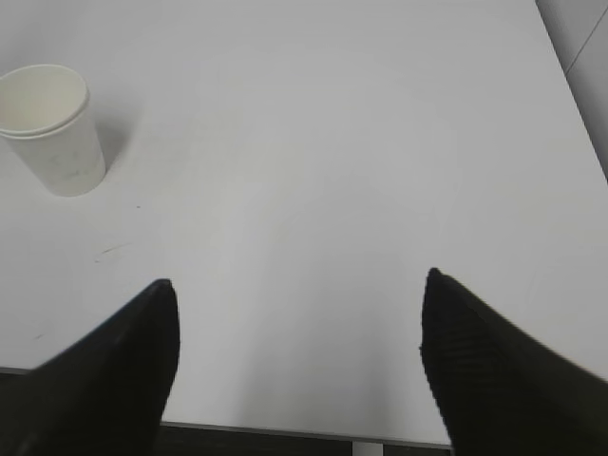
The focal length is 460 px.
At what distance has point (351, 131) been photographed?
48.1 cm

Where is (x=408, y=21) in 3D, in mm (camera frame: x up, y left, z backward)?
(239, -128, -591)

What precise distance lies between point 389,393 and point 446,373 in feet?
0.833

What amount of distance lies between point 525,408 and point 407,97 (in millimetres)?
473

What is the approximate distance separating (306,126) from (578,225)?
0.274 m

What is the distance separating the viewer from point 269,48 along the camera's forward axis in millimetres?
543

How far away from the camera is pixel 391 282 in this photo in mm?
388

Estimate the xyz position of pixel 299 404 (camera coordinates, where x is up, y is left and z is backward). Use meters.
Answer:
(-0.135, 0.004, -0.326)

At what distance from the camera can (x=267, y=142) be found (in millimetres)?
463

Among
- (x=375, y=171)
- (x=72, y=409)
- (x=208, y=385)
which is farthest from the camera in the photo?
(x=375, y=171)

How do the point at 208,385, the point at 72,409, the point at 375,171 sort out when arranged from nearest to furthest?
1. the point at 72,409
2. the point at 208,385
3. the point at 375,171

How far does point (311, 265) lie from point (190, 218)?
11.2cm

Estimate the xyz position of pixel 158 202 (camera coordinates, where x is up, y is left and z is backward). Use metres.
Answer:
(0.007, 0.130, -0.410)

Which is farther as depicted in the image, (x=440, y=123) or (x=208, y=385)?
(x=440, y=123)

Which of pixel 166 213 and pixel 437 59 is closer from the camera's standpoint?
pixel 166 213

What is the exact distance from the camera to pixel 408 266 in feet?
1.306

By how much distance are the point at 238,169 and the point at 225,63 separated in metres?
0.152

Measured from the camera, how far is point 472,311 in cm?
9.5

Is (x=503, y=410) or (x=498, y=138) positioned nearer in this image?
(x=503, y=410)

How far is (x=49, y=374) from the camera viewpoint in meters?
0.075

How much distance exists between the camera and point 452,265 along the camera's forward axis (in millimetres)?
401

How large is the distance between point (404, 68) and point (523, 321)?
30.7 centimetres

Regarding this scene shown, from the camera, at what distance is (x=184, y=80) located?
502mm
